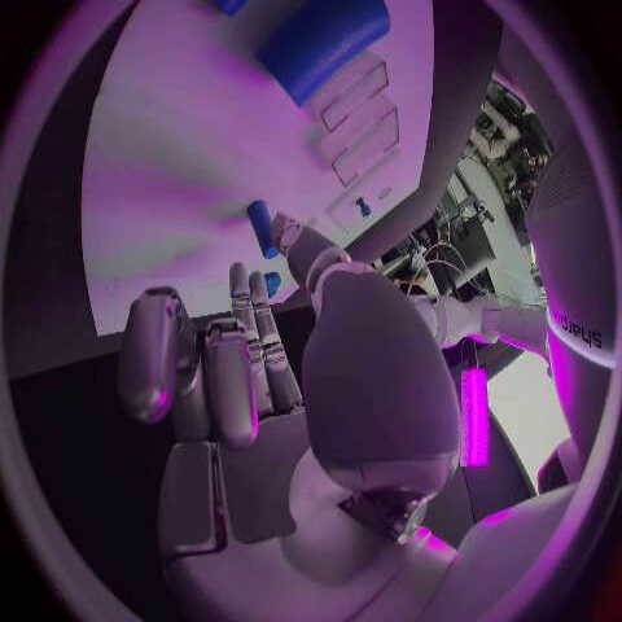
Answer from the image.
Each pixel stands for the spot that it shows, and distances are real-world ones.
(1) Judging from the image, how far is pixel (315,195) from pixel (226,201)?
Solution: 94 millimetres
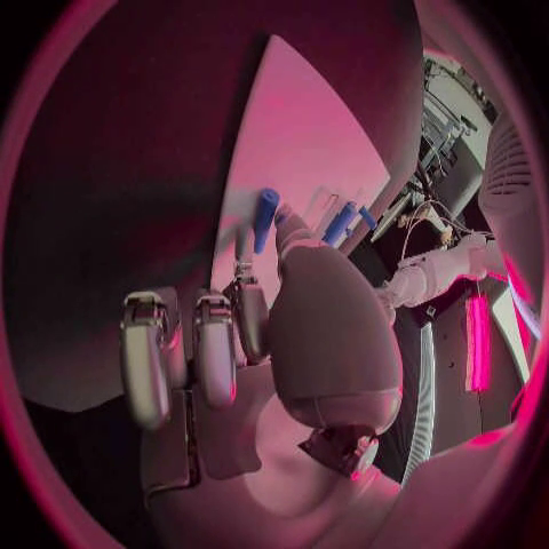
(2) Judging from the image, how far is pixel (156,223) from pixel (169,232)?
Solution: 12 millimetres
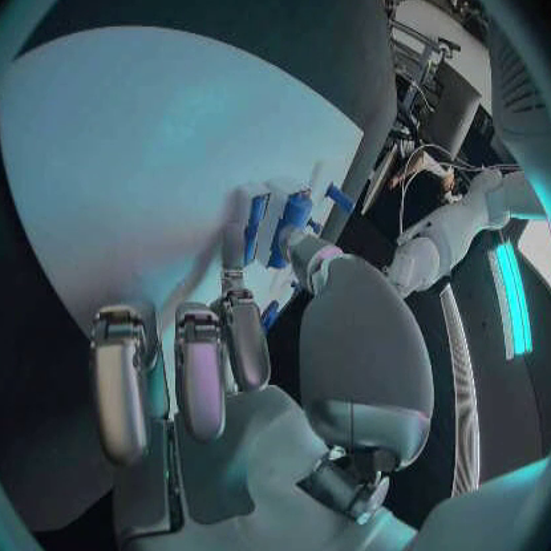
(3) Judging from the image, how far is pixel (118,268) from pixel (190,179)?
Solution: 52 millimetres
